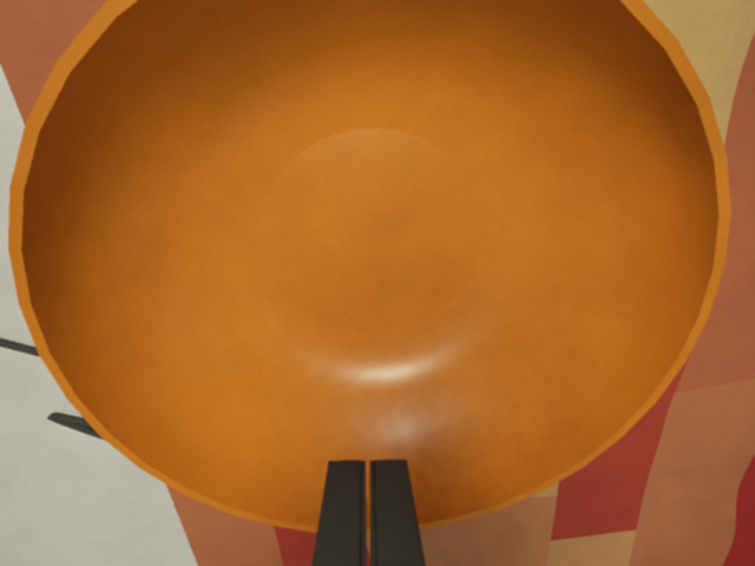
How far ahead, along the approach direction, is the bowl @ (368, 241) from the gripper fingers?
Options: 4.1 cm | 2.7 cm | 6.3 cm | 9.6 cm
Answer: 9.6 cm
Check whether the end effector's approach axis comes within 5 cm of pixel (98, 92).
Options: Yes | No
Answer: No
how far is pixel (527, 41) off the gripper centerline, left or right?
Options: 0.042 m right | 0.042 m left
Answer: 0.042 m right
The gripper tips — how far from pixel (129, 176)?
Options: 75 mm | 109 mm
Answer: 109 mm
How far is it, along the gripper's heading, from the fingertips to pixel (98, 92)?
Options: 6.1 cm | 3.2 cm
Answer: 6.1 cm
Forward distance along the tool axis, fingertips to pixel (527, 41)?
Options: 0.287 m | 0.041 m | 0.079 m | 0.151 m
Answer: 0.079 m
